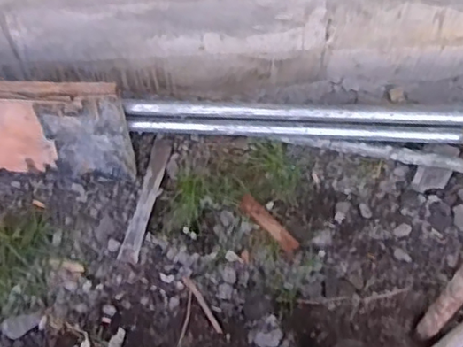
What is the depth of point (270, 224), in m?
1.85
